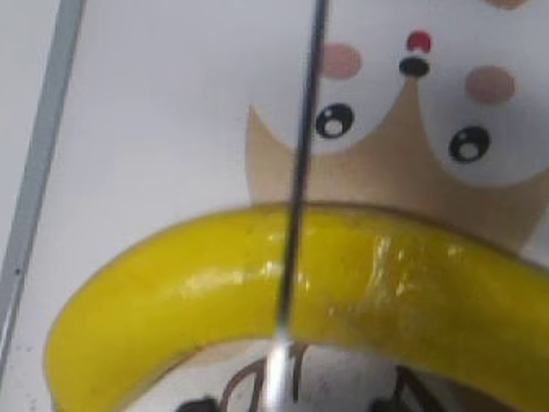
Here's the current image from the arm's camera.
> Report the depth value at the edge-on blade at column 315, row 78. Tell me briefly.
That's 9.1 inches.
> How far back from the lens is the banana at column 403, row 308? Tell me briefly.
Somewhere near 7.4 inches.
> Tell me the distance between the camera and the spot at column 489, row 383. Tell me briefly.
Maybe 7.4 inches.
> Using depth, how far is the spot at column 489, row 383 from the edge-on blade at column 315, row 78? Tell me briefly.
Straight line: 3.8 inches.
> Tell me the distance from the viewpoint to the spot at column 35, row 121. Tell me briefly.
The spot at column 35, row 121 sits about 9.7 inches away.
